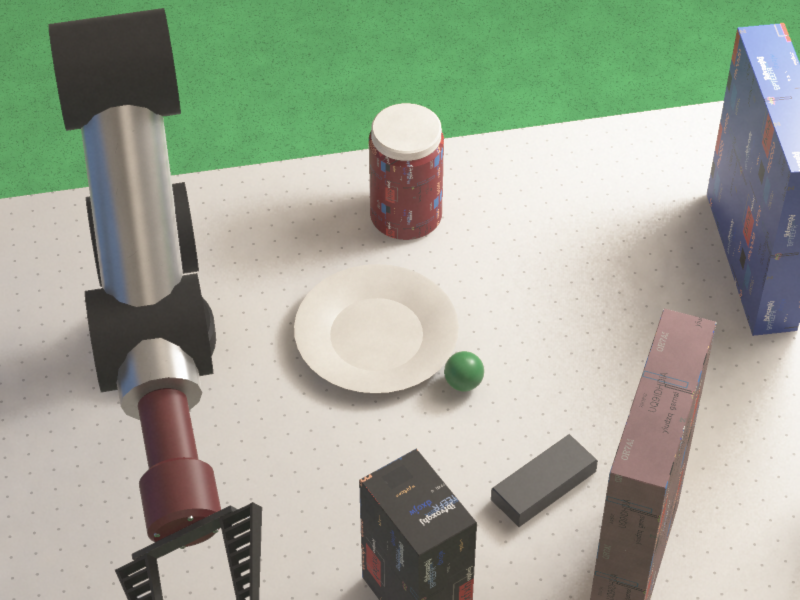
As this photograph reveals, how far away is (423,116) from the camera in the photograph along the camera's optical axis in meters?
2.030

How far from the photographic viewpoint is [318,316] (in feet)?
6.643

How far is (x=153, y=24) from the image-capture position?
158.1 cm

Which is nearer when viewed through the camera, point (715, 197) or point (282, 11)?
point (715, 197)

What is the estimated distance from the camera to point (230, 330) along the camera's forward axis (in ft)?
6.649

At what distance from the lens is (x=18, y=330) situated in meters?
2.027

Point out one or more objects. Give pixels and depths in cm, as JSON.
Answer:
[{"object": "box", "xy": [415, 534], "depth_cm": 165.7}, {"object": "plate", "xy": [376, 328], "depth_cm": 202.3}]

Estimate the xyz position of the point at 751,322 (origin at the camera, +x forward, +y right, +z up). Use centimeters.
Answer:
(201.8, 38.3, -2.4)

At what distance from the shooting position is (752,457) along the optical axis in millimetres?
1919

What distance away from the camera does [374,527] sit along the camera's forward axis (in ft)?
5.640

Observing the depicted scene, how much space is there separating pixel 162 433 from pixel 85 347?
1.539 ft

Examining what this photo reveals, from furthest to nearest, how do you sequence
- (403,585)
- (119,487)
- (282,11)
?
1. (282,11)
2. (119,487)
3. (403,585)

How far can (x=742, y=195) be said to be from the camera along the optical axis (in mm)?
2000

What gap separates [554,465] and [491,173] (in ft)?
1.418

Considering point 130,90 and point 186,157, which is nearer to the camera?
point 130,90

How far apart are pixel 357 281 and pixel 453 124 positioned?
1.483 m

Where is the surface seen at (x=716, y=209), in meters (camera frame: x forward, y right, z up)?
(2.114, 0.361, 0.103)

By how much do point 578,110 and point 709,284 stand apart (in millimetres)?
1493
